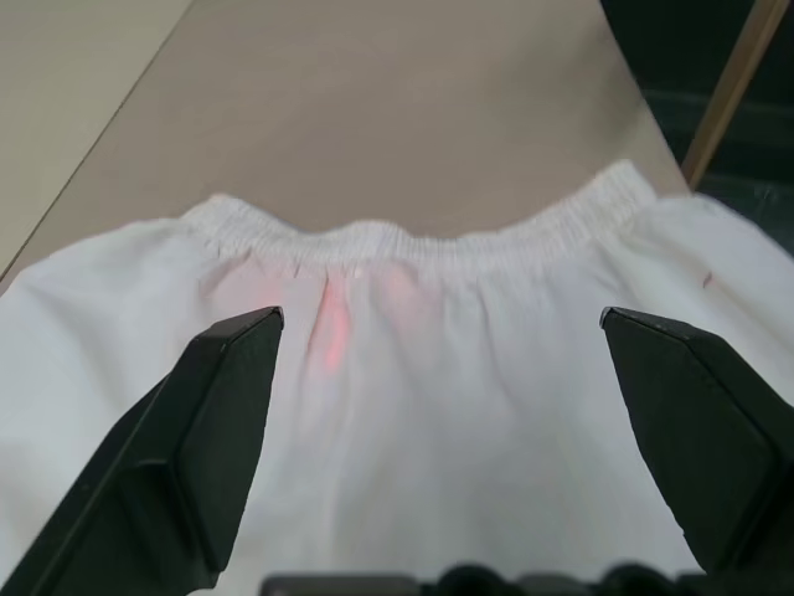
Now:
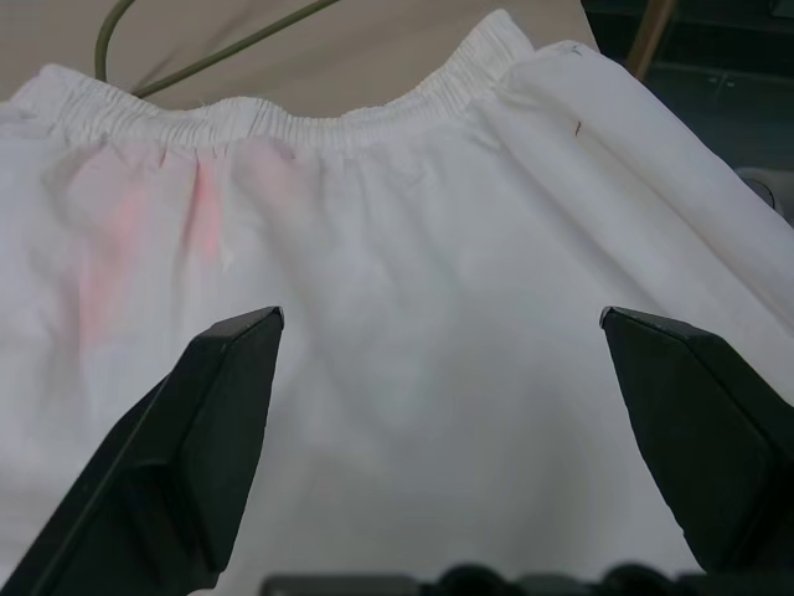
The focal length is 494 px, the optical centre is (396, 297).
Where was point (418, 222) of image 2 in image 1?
[539, 351]
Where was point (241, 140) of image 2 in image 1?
[369, 259]
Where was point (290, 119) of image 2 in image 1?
[413, 241]
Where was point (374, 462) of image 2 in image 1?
out of view
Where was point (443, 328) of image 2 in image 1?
[568, 462]
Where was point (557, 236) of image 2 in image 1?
hidden
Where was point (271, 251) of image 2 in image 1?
[398, 369]
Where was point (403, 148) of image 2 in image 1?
[522, 277]
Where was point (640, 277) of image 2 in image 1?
hidden
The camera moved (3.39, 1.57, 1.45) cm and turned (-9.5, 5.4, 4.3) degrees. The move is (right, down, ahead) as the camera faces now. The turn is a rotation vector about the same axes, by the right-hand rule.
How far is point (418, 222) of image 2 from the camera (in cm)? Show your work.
Match in image 1: (539, 351)
Lens distortion: small
With the camera's turn undone = (539, 351) rotated by (9.5, -5.4, -4.3) degrees = (490, 260)
Disparity in x = 490 - 418 = 72 px
Pixels from centre = 490 - 396 = 94 px
Depth = (focal length * move right - pixels from centre * move ahead) / disparity = (494 * 3.39 - 94 * 1.45) / 72 = (1674.66 - 136.3) / 72 = 1538.36 / 72 = 21.4 cm
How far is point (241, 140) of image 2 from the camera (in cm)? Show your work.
Match in image 1: (369, 259)
Lens distortion: small
With the camera's turn undone = (369, 259) rotated by (9.5, -5.4, -4.3) degrees = (314, 178)
Disparity in x = 314 - 241 = 73 px
Pixels from centre = 314 - 396 = -82 px
Depth = (focal length * move right - pixels from centre * move ahead) / disparity = (494 * 3.39 - (-82) * 1.45) / 73 = (1674.66 - (-118.9)) / 73 = 1793.56 / 73 = 24.6 cm
